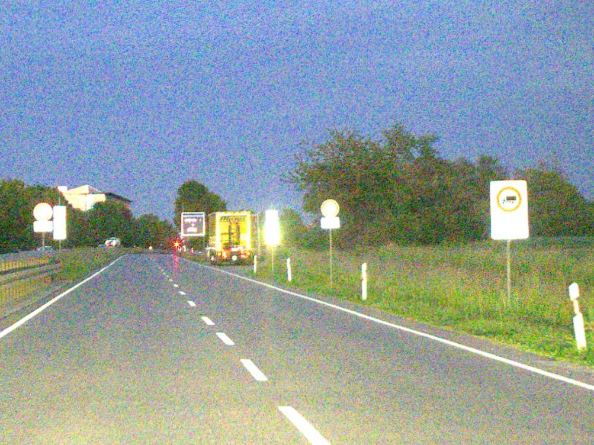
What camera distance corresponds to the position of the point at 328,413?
1764 cm

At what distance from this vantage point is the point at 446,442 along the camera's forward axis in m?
15.2

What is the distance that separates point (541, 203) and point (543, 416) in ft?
89.2

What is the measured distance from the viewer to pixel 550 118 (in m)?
44.2

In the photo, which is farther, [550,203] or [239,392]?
[550,203]

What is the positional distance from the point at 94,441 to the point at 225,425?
1800 mm

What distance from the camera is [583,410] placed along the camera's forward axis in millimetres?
18407

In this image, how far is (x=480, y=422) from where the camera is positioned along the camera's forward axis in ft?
55.9

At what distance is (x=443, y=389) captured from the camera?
68.9 feet

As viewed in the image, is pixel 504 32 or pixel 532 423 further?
pixel 504 32

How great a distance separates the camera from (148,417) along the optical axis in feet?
55.0

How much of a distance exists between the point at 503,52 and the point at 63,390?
26.5 m

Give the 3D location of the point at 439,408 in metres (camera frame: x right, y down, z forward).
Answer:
(1.28, 1.66, 18.36)

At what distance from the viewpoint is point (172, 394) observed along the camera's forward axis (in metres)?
19.2

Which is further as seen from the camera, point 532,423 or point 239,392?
point 239,392

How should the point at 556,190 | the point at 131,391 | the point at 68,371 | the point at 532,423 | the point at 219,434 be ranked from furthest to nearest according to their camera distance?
the point at 556,190 → the point at 68,371 → the point at 131,391 → the point at 532,423 → the point at 219,434

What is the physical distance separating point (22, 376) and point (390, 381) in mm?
3951

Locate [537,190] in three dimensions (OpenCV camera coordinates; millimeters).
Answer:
(5234, -691, 44574)

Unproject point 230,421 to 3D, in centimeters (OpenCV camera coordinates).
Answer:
(-54, 161, 1657)

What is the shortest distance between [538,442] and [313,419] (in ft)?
7.54

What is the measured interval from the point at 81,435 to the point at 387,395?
17.3ft

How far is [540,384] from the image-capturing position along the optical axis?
2197 centimetres

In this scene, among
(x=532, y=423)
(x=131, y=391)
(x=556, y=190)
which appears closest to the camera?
(x=532, y=423)
